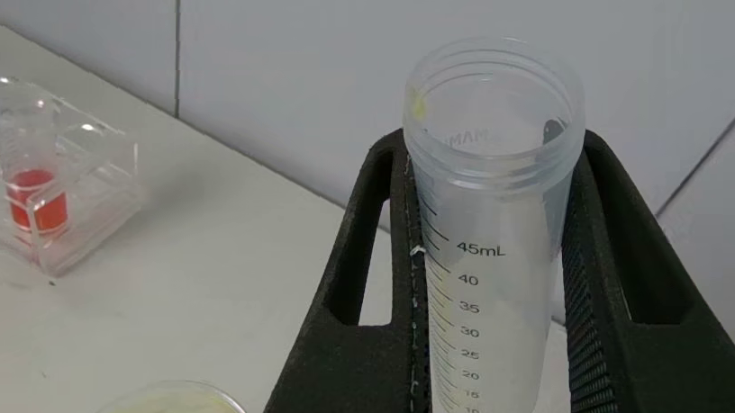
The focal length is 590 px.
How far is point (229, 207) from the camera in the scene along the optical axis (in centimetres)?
48.8

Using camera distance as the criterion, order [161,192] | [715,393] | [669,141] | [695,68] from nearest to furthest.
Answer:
[715,393] → [695,68] → [669,141] → [161,192]

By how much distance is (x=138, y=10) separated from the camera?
0.50 meters

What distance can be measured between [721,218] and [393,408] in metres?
0.36

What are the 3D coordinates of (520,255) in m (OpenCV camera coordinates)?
(0.041, 0.013, 0.154)

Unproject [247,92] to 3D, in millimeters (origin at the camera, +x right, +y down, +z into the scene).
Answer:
(-99, -96, 499)

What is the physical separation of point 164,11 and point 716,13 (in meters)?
0.40

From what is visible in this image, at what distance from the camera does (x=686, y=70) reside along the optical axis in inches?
12.69

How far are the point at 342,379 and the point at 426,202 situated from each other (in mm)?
62

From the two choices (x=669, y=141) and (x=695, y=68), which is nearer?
(x=695, y=68)

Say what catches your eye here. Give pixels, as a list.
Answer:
- clear graduated test tube (489,227)

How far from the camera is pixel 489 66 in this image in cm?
16.3

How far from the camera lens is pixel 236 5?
0.45 metres

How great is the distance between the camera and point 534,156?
5.26 inches

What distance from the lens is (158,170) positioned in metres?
0.50

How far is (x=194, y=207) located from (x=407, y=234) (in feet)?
1.22

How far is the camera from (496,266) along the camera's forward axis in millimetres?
156

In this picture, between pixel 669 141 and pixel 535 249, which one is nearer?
pixel 535 249
